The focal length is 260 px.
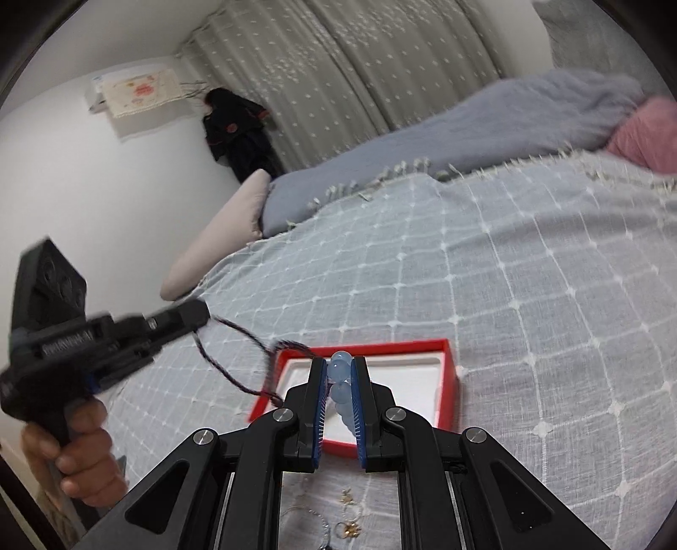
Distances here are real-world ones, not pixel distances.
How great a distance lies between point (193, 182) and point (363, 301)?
2055 millimetres

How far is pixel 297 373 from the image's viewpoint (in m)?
0.270

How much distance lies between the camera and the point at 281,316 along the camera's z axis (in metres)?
0.448

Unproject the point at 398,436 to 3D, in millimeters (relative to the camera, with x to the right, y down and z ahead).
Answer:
(19, 44, 73)

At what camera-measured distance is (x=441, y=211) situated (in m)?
0.455

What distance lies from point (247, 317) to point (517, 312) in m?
0.469

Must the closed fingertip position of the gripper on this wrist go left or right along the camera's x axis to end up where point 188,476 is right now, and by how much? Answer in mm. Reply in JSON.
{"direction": "left", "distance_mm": 42}

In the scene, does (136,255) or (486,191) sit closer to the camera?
(486,191)

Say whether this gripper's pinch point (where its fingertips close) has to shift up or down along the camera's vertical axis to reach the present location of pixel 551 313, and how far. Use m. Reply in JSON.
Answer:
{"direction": "up", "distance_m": 0.021}

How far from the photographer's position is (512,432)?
0.151m

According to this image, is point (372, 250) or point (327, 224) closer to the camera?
point (372, 250)

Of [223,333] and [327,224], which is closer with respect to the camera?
[223,333]

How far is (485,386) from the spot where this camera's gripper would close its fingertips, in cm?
14.9

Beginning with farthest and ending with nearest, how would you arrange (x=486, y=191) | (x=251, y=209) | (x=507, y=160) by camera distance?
(x=251, y=209) > (x=507, y=160) > (x=486, y=191)

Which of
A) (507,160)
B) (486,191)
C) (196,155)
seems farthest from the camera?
(196,155)

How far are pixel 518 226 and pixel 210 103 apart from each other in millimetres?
2700

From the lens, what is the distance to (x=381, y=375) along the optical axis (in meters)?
0.217

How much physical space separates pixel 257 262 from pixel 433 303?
0.559m

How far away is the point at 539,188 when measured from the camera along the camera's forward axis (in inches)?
13.03

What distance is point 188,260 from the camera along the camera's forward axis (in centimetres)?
90.8

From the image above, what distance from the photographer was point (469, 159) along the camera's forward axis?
499 millimetres

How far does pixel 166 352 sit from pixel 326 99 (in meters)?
2.132

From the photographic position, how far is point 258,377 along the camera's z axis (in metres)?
0.355

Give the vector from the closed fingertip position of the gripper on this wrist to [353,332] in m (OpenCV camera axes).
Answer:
(0.016, 0.007, 0.200)

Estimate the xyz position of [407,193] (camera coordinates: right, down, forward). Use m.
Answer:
(0.159, -0.245, 0.567)

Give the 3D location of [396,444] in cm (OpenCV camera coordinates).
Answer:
(1.7, 4.5, 7.0)

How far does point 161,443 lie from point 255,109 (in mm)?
2465
